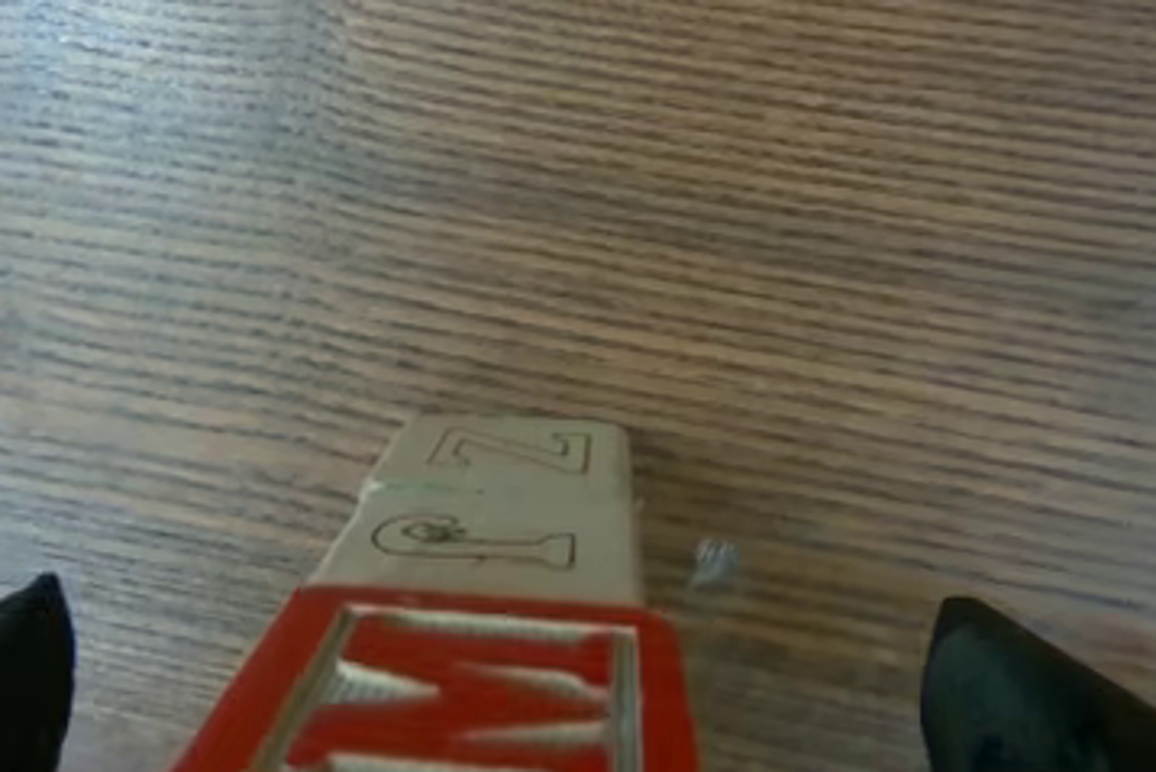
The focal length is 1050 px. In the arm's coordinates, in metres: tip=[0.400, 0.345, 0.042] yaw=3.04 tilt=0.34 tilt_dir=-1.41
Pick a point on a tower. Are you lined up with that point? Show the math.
Tower: at (482, 531)
Going straight down, the gripper lands at: (531, 473)
Offset right in the picture ≈ -0.002 m
Offset up in the picture ≈ 0.008 m, after correcting for the viewing angle (in raw pixels, the point is below the landing spot)
Picture right, in the arm's axes = (cos(yaw), sin(yaw)) = (cos(3.04), sin(3.04)) = (-0.995, 0.101)
Picture up, in the arm's axes = (-sin(yaw), cos(yaw)) = (-0.101, -0.995)
Move = offset right × picture right + offset up × picture up = -0.002 × (-0.995, 0.101) + 0.008 × (-0.101, -0.995) = (0.001, -0.008) m
New position = tip + move = (0.400, 0.345) + (0.001, -0.008) = (0.401, 0.337) m
Distance to move = √(0.001² + (-0.008)²) = 0.008 m
Lined up (within 0.02 m)? 0.008 < 0.02, so yes
